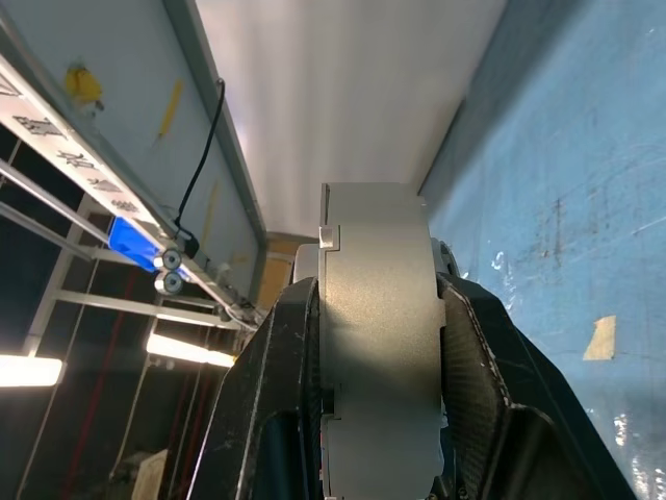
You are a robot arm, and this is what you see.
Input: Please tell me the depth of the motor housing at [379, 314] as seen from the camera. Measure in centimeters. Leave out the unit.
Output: 8.4
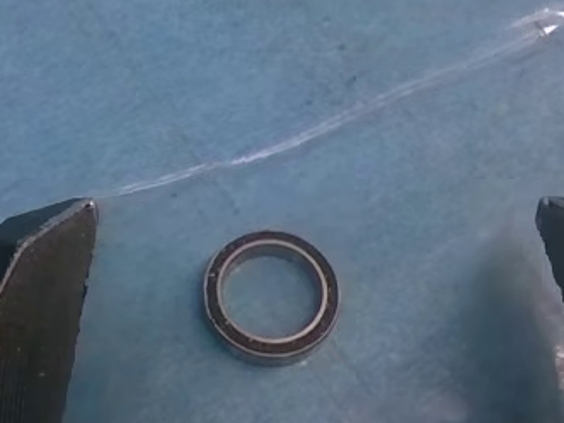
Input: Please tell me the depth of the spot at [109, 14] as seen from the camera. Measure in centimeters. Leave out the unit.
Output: 13.2
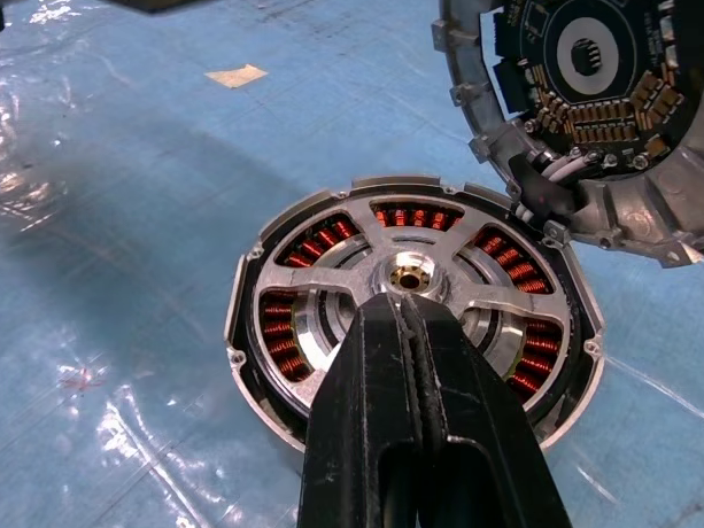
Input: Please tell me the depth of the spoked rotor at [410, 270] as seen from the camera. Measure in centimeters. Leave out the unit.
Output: 11.7
